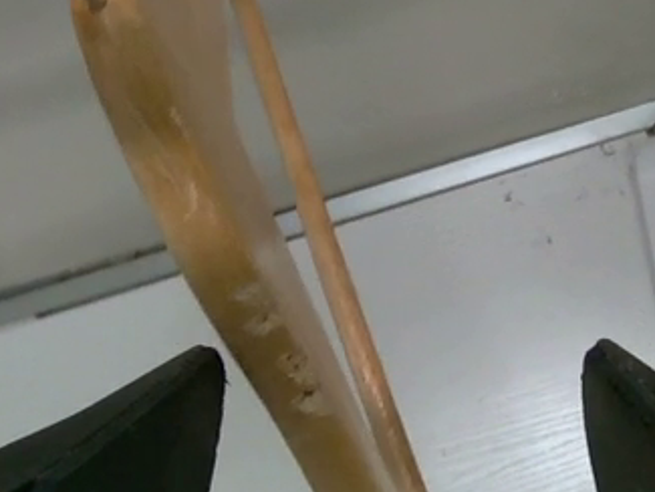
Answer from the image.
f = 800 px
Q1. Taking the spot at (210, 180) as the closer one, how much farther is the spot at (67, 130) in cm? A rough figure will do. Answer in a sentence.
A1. Depth difference is 41 centimetres.

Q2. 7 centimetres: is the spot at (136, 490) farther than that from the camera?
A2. yep

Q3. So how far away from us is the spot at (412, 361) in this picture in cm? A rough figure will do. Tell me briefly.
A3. Approximately 54 centimetres.

